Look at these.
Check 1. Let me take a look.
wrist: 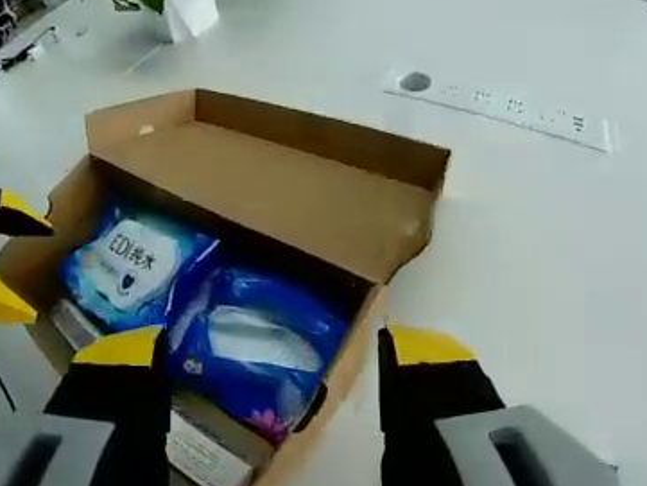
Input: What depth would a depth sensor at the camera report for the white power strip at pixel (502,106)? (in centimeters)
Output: 38.6
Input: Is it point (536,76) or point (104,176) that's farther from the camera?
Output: point (536,76)
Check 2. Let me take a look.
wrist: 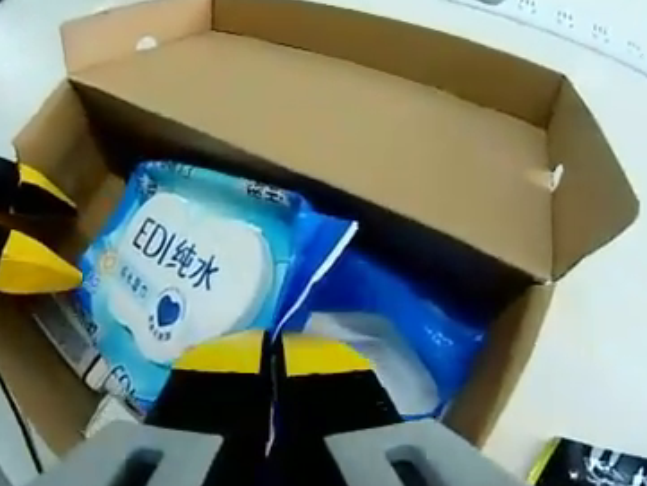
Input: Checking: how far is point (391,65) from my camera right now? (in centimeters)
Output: 24.2
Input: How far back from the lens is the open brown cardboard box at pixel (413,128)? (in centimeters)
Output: 18.2
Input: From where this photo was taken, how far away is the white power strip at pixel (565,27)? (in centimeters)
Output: 26.3
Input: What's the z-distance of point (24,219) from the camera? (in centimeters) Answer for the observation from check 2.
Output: 20.0
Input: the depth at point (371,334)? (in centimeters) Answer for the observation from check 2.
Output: 15.0
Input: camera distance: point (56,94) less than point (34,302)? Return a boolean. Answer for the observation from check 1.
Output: false
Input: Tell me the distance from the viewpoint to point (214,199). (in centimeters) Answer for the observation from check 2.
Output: 15.0
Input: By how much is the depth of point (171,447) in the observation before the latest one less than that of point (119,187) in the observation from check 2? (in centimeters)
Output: 7.5
